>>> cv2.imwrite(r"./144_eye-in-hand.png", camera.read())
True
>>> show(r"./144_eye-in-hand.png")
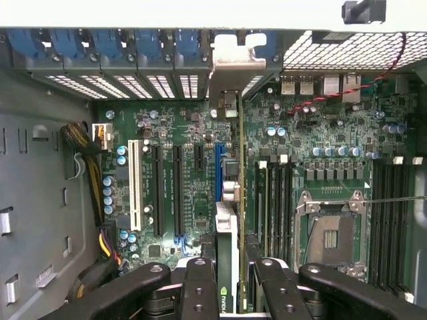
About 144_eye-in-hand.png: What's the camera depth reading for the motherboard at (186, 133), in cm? 25.7 cm
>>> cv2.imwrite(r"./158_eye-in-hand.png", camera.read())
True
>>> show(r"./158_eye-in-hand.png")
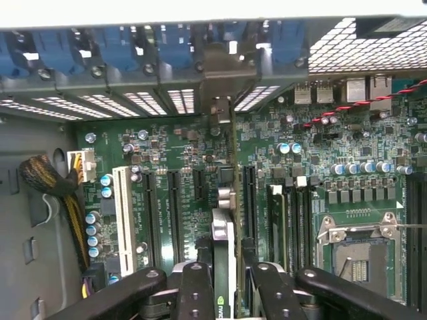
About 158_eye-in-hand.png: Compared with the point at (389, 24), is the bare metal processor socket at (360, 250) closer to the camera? No
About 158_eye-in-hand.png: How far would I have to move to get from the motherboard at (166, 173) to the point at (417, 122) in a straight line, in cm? 21.9 cm
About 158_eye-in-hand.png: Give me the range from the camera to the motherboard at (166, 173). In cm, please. 21.1 cm
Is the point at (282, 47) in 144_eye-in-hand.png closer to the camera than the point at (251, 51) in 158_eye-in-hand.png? No
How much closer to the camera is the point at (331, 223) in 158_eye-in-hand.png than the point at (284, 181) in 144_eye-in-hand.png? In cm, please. 3.9 cm
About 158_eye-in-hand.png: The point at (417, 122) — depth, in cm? 22.5 cm
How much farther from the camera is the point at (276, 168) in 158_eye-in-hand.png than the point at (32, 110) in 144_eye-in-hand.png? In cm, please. 5.7 cm
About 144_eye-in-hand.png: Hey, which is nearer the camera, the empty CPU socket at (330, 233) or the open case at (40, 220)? The open case
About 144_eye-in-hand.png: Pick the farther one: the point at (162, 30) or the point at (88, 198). The point at (88, 198)
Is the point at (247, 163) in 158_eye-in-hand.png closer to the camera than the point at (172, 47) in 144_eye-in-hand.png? No
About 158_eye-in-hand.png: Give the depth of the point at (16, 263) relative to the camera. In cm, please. 14.3 cm
